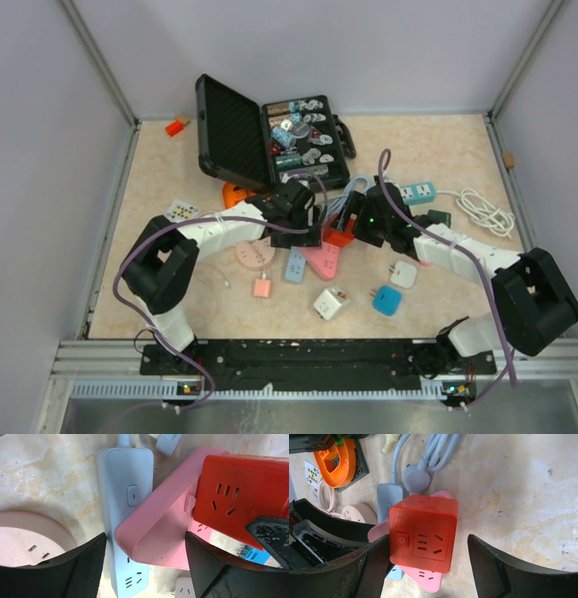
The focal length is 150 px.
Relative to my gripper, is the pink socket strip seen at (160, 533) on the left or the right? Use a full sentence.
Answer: Horizontally, the pink socket strip seen at (160, 533) is offset from the gripper to the right.
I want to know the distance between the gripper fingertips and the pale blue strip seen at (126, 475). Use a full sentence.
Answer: The pale blue strip seen at (126, 475) lies roughly 0.06 meters from the fingertips.
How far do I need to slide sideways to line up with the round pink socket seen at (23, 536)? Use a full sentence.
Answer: Lining my fingers up with the round pink socket seen at (23, 536) takes a sideways move of 0.10 meters left.
